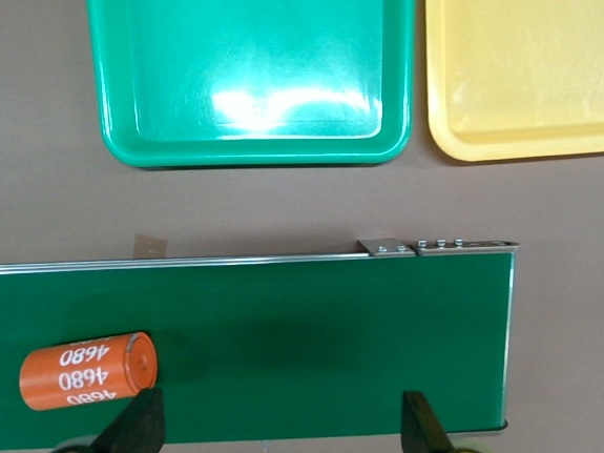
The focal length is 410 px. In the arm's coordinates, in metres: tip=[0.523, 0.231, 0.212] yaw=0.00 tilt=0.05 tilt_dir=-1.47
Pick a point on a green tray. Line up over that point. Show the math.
Green tray: pixel (225, 81)
Spot straight below the gripper: (296, 301)
Error right in the picture ≈ -0.059 m
Error up in the picture ≈ 0.176 m
Picture right, in the arm's axes = (cos(yaw), sin(yaw)) = (cos(0.00), sin(0.00)) = (1.000, 0.000)
Picture up, in the arm's axes = (-sin(yaw), cos(yaw)) = (0.000, 1.000)
Move = error right · picture right + error up · picture up = -0.059 · (1.000, 0.000) + 0.176 · (0.000, 1.000) = (-0.059, 0.176) m
Goal = tip + move = (0.523, 0.231) + (-0.059, 0.176) = (0.464, 0.407) m
Length of the move = √((-0.059)² + 0.176²) = 0.186 m
Lined up before moving (within 0.02 m)? 0.186 ≥ 0.02, so no
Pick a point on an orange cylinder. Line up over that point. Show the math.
Orange cylinder: pixel (108, 368)
Spot straight below the gripper: (296, 301)
Error right in the picture ≈ -0.130 m
Error up in the picture ≈ -0.037 m
Picture right, in the arm's axes = (cos(yaw), sin(yaw)) = (cos(0.00), sin(0.00)) = (1.000, 0.000)
Picture up, in the arm's axes = (-sin(yaw), cos(yaw)) = (0.000, 1.000)
Move = error right · picture right + error up · picture up = -0.130 · (1.000, 0.000) + (-0.037) · (0.000, 1.000) = (-0.130, -0.037) m
Goal = tip + move = (0.523, 0.231) + (-0.130, -0.037) = (0.393, 0.194) m
Length of the move = √((-0.130)² + (-0.037)²) = 0.135 m
Lined up before moving (within 0.02 m)? 0.135 ≥ 0.02, so no
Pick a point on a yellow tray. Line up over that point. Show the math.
Yellow tray: pixel (534, 78)
Spot straight below the gripper: (296, 301)
Error right in the picture ≈ 0.205 m
Error up in the picture ≈ 0.178 m
Picture right, in the arm's axes = (cos(yaw), sin(yaw)) = (cos(0.00), sin(0.00)) = (1.000, 0.000)
Picture up, in the arm's axes = (-sin(yaw), cos(yaw)) = (0.000, 1.000)
Move = error right · picture right + error up · picture up = 0.205 · (1.000, 0.000) + 0.178 · (0.000, 1.000) = (0.205, 0.178) m
Goal = tip + move = (0.523, 0.231) + (0.205, 0.178) = (0.728, 0.409) m
Length of the move = √(0.205² + 0.178²) = 0.271 m
Lined up before moving (within 0.02 m)? 0.271 ≥ 0.02, so no
